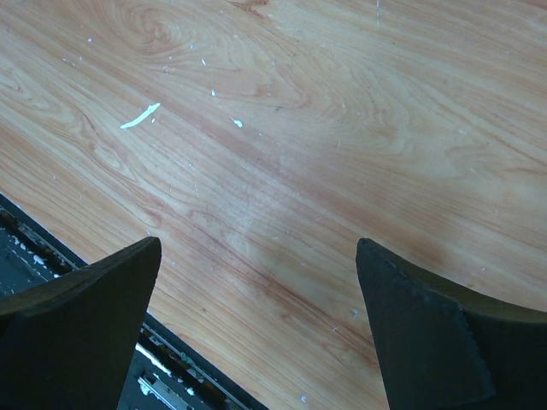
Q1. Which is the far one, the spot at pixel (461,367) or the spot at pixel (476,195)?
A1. Of the spot at pixel (461,367) and the spot at pixel (476,195), the one with the larger depth is the spot at pixel (476,195).

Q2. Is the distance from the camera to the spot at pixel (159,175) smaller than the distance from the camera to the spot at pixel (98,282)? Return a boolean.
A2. false

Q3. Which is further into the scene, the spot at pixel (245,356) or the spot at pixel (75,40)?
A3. Checking the spot at pixel (245,356) against the spot at pixel (75,40), the farther from the camera turns out to be the spot at pixel (75,40).

